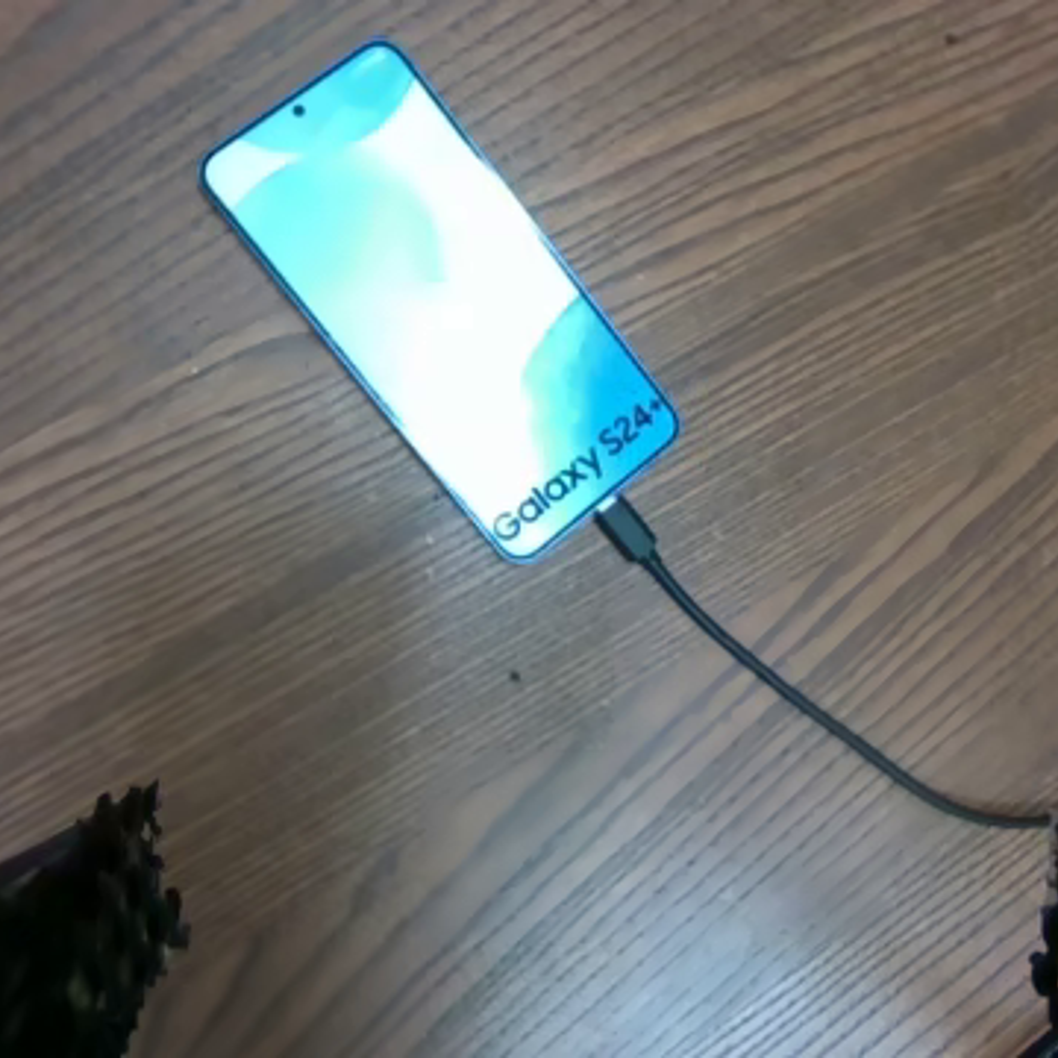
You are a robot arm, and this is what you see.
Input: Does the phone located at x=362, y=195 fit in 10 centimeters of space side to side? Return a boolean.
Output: true
